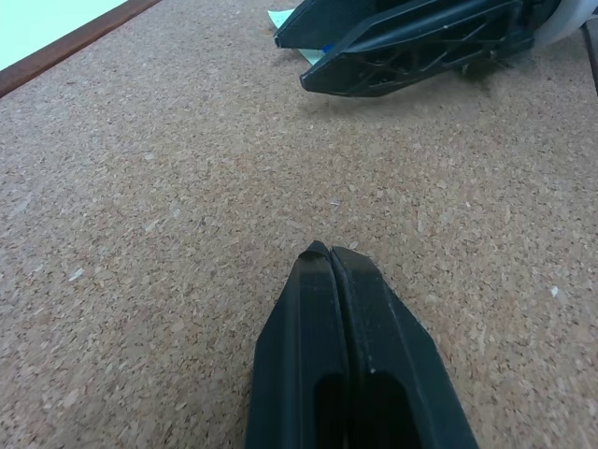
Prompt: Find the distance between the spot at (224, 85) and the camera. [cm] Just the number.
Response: 17

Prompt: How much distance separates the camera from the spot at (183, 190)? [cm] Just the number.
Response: 13

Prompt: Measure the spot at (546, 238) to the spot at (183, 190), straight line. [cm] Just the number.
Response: 12

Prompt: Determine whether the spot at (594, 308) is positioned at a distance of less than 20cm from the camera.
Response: yep

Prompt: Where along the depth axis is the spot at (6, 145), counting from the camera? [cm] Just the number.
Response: 15

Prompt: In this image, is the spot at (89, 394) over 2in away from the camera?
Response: yep

